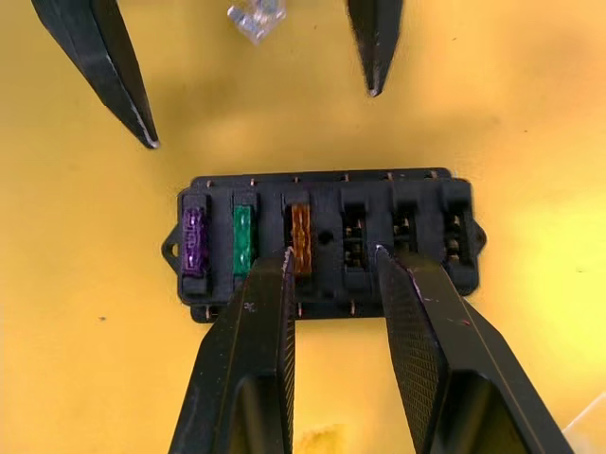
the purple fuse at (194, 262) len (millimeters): 20
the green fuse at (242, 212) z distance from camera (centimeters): 10.7
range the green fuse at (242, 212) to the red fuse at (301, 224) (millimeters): 17
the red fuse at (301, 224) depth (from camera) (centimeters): 10.8
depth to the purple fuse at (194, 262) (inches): 4.1
